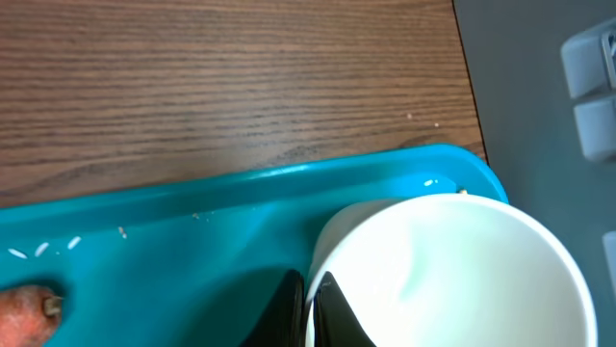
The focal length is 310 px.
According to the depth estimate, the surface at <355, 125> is 178 mm from the camera.
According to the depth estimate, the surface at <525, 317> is 111 mm from the camera.
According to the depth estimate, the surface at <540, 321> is 107 mm from the camera.
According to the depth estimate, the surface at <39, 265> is 129 mm from the camera.
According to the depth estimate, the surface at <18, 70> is 134 mm from the camera.
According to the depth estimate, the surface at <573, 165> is 160 mm from the camera.
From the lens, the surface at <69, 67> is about 139 mm away.
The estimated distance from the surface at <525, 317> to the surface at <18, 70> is 226 mm.
